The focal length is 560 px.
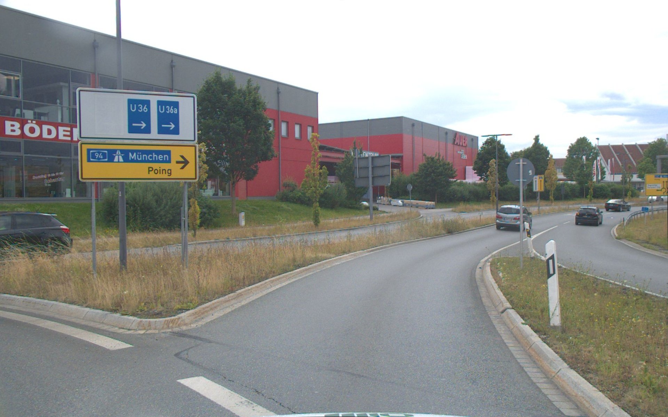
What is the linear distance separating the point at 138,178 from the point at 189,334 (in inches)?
176

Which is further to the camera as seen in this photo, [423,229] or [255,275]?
[423,229]

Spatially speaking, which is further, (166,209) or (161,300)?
(166,209)

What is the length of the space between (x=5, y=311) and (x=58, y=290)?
0.86m

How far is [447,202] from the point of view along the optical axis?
7475 cm

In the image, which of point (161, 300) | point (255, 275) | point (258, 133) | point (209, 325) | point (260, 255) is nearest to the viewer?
point (209, 325)

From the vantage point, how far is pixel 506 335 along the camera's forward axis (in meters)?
7.12

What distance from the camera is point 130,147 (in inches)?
408

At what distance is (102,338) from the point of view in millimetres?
6721

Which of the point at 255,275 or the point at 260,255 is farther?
the point at 260,255

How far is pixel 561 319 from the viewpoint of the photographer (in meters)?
7.04

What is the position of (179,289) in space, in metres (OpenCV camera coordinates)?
(-2.76, 1.39, 9.67)

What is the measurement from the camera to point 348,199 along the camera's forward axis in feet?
193

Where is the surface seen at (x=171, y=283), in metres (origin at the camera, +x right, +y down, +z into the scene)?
(-2.73, 1.21, 9.13)

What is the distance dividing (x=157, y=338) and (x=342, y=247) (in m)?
13.8

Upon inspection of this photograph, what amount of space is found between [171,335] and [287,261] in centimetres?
781

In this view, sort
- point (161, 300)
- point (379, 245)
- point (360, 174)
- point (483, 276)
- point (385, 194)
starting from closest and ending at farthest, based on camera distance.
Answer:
point (161, 300)
point (483, 276)
point (379, 245)
point (360, 174)
point (385, 194)

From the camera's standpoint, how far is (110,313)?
7.86 metres

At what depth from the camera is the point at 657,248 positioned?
88.5 feet

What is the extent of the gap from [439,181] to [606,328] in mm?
64382

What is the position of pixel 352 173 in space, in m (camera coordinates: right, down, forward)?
(1.30, -3.00, 55.63)

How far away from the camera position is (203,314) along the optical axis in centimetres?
799

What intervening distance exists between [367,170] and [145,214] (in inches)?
798
